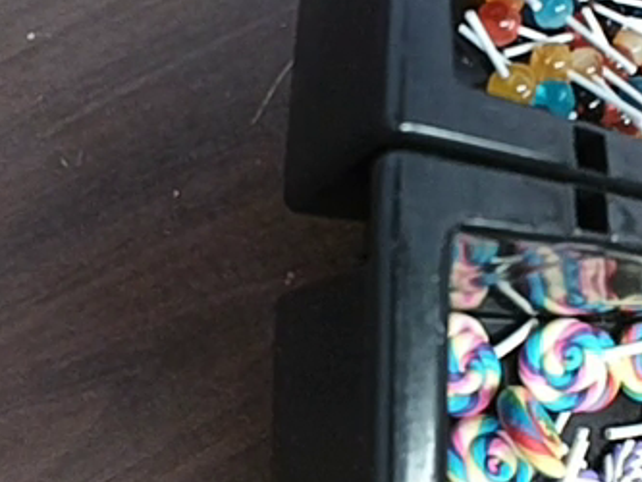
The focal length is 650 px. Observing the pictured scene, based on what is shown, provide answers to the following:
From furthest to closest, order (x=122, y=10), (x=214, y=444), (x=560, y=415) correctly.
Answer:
(x=122, y=10)
(x=214, y=444)
(x=560, y=415)

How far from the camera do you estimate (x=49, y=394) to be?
216 mm

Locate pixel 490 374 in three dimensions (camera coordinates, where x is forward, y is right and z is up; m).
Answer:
(0.160, 0.043, -0.035)

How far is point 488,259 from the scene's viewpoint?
10.1 cm

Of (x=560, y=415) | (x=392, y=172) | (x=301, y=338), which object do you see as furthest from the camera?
(x=560, y=415)

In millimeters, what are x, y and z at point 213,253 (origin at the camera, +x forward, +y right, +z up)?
(224, -37, -5)

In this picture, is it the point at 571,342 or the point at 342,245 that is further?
the point at 342,245

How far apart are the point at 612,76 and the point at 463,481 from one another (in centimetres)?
13.7

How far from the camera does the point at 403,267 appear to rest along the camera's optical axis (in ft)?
0.26

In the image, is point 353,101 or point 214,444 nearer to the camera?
point 353,101

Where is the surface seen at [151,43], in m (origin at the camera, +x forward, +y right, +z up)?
(0.234, -0.066, 0.074)

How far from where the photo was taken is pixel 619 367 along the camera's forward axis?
17.6 cm

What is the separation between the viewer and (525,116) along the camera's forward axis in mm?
90

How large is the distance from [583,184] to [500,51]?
0.353 feet

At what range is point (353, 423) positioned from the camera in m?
0.09

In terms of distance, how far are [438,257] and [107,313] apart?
16.7 cm

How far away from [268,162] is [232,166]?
1.3 centimetres

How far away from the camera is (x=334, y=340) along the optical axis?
95mm

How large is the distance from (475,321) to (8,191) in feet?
0.57

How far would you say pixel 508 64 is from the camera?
0.19m

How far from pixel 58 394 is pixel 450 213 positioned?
18.2 centimetres

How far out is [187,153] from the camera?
0.23 metres
